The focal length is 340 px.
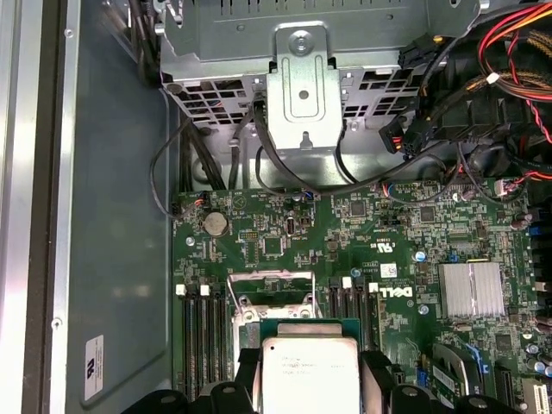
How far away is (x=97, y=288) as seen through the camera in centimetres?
19.0

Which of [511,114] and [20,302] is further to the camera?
[511,114]

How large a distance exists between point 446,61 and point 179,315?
0.908 ft

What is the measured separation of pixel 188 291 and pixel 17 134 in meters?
0.167

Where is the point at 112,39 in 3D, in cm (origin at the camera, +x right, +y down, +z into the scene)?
(-10.3, -11.0, 21.4)

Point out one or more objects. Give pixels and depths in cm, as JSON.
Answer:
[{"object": "cpu", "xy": [310, 372], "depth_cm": 14.8}]

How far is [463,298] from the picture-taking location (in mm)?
268

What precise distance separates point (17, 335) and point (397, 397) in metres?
0.155

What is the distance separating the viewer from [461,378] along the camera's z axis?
0.212m

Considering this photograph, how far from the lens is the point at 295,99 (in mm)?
223

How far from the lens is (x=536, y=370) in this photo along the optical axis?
0.269 metres

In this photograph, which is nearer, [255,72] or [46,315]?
[46,315]

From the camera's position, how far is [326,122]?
0.722ft

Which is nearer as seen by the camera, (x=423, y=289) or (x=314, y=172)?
(x=423, y=289)

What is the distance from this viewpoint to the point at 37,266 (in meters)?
0.150

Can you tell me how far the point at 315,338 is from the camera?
0.496 ft

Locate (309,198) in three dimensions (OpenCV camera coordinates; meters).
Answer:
(0.029, -0.011, 0.285)

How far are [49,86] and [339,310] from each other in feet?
0.801
